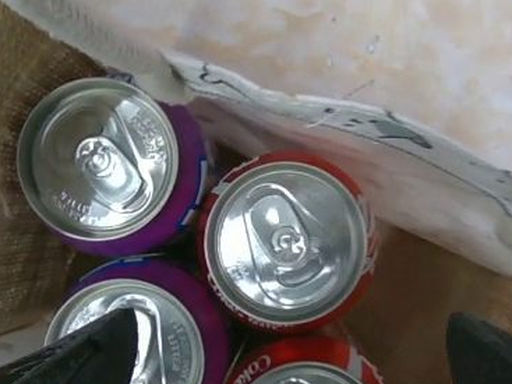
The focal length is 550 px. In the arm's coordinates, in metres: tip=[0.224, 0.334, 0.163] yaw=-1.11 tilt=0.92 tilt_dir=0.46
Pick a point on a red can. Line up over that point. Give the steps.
Red can: pixel (289, 233)
Going straight down, the gripper lands at: (293, 314)
Error right in the image ≈ -0.001 m
Error up in the image ≈ 0.026 m
Image right, in the arm's axes = (cos(yaw), sin(yaw)) = (cos(-1.11), sin(-1.11)) = (0.445, -0.896)
Image up, in the arm's axes = (-sin(yaw), cos(yaw)) = (0.896, 0.445)
Move = error right × image right + error up × image up = -0.001 × (0.445, -0.896) + 0.026 × (0.896, 0.445) = (0.023, 0.012) m
Target = tip + move = (0.224, 0.334) + (0.023, 0.012) = (0.247, 0.346) m
Length of the move = √(0.023² + 0.012²) = 0.026 m
Lined up before moving (within 0.02 m)? 0.026 ≥ 0.02, so no
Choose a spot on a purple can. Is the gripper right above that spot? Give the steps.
Purple can: pixel (184, 356)
Going straight down, the gripper lands at: (293, 314)
Error right in the image ≈ -0.036 m
Error up in the image ≈ -0.014 m
Image right, in the arm's axes = (cos(yaw), sin(yaw)) = (cos(-1.11), sin(-1.11)) = (0.445, -0.896)
Image up, in the arm's axes = (-sin(yaw), cos(yaw)) = (0.896, 0.445)
Move = error right × image right + error up × image up = -0.036 × (0.445, -0.896) + (-0.014) × (0.896, 0.445) = (-0.029, 0.026) m
Target = tip + move = (0.224, 0.334) + (-0.029, 0.026) = (0.195, 0.360) m
Length of the move = √((-0.029)² + 0.026²) = 0.039 m
Lined up (within 0.02 m)? 0.039 ≥ 0.02, so no
